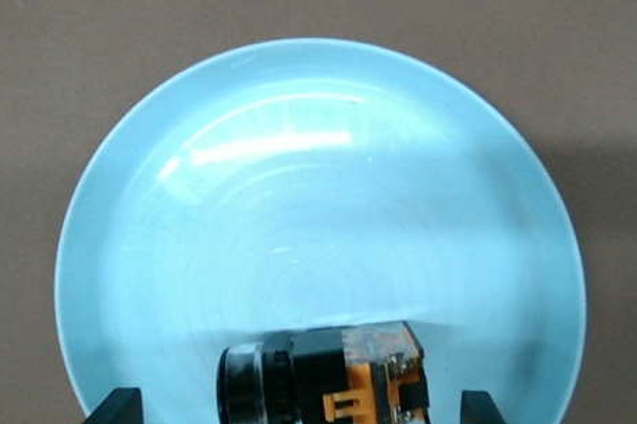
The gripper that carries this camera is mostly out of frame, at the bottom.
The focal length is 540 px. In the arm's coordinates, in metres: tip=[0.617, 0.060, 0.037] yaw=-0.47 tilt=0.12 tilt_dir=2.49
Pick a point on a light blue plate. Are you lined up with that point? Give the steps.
Light blue plate: pixel (305, 185)
Spot straight below the gripper: (305, 412)
Error right in the picture ≈ -0.004 m
Error up in the picture ≈ 0.072 m
Picture right, in the arm's axes = (cos(yaw), sin(yaw)) = (cos(-0.47), sin(-0.47)) = (0.892, -0.453)
Picture up, in the arm's axes = (-sin(yaw), cos(yaw)) = (0.453, 0.892)
Move = error right × picture right + error up × picture up = -0.004 × (0.892, -0.453) + 0.072 × (0.453, 0.892) = (0.029, 0.066) m
New position = tip + move = (0.617, 0.060) + (0.029, 0.066) = (0.646, 0.126) m
Distance to move = √(0.029² + 0.066²) = 0.072 m
Lined up (within 0.02 m)? 0.072 ≥ 0.02, so no
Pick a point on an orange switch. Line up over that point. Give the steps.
Orange switch: pixel (324, 385)
Spot straight below the gripper: (305, 412)
Error right in the picture ≈ 0.006 m
Error up in the picture ≈ 0.009 m
Picture right, in the arm's axes = (cos(yaw), sin(yaw)) = (cos(-0.47), sin(-0.47)) = (0.892, -0.453)
Picture up, in the arm's axes = (-sin(yaw), cos(yaw)) = (0.453, 0.892)
Move = error right × picture right + error up × picture up = 0.006 × (0.892, -0.453) + 0.009 × (0.453, 0.892) = (0.009, 0.005) m
New position = tip + move = (0.617, 0.060) + (0.009, 0.005) = (0.626, 0.065) m
Distance to move = √(0.009² + 0.005²) = 0.010 m
Lined up already (within 0.02 m)? 0.010 < 0.02, so yes
